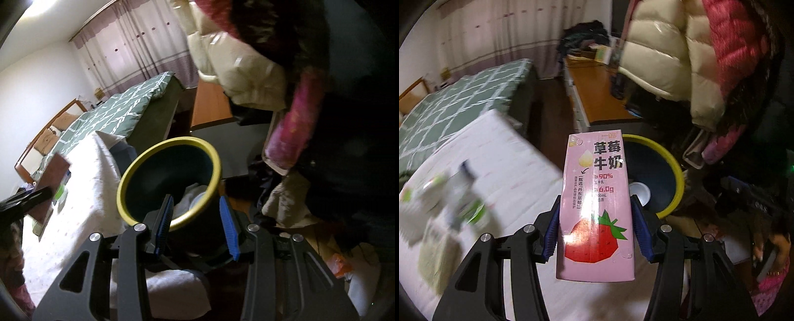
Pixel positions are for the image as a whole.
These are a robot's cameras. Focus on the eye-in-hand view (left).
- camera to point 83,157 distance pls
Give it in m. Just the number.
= 0.389
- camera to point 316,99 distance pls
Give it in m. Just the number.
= 0.112
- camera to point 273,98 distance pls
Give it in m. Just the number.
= 0.178
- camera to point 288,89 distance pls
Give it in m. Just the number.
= 0.168
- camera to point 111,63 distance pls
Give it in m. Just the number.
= 2.306
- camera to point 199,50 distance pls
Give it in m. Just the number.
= 0.248
